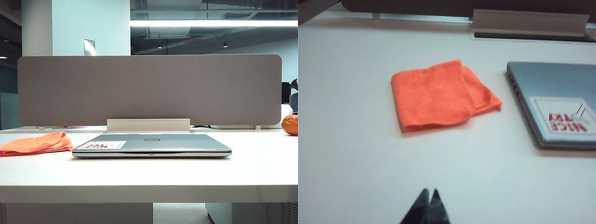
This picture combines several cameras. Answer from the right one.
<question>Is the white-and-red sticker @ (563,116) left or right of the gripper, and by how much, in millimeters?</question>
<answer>right 173 millimetres</answer>
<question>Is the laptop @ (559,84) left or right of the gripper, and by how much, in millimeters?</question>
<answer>right 201 millimetres</answer>
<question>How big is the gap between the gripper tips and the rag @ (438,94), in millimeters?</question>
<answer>272 millimetres</answer>
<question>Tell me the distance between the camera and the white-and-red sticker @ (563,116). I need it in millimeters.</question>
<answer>313 millimetres</answer>
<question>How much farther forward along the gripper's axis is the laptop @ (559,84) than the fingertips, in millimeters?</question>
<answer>297 millimetres</answer>
